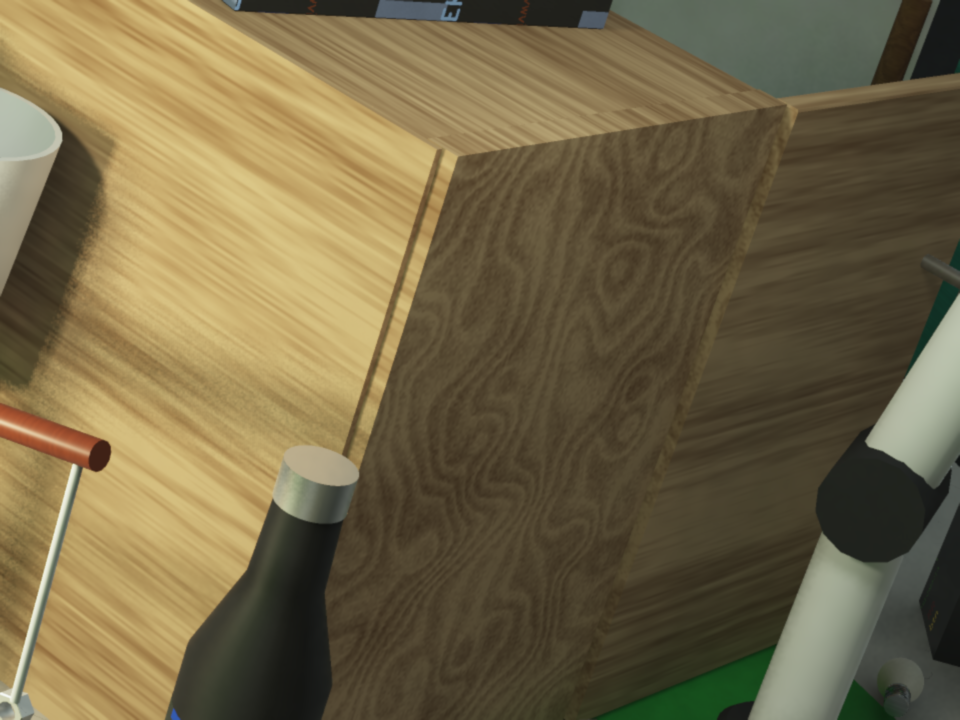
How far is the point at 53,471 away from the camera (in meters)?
1.279

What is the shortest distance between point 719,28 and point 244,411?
1665 mm

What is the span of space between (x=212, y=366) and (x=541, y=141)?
17.3 centimetres

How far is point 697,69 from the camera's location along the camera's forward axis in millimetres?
1306

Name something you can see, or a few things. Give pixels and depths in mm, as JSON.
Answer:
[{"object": "bulb", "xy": [899, 685], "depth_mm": 1537}]

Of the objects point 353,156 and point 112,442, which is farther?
point 112,442

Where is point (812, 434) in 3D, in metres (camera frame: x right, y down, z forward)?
(0.172, 0.038, 1.475)

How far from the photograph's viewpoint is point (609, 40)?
1.306 meters

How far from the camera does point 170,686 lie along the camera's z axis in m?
1.253

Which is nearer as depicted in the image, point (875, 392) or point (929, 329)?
point (875, 392)

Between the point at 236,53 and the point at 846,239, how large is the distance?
0.364 metres

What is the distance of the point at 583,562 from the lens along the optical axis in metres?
1.366

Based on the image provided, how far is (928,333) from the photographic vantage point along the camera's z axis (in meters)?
4.059

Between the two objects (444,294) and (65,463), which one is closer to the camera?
(444,294)

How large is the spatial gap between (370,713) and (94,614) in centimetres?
13.1

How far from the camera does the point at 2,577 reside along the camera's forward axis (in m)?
1.312

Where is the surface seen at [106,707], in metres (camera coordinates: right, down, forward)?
(-0.167, 0.156, 1.281)

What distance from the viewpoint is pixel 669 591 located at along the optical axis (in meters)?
1.439
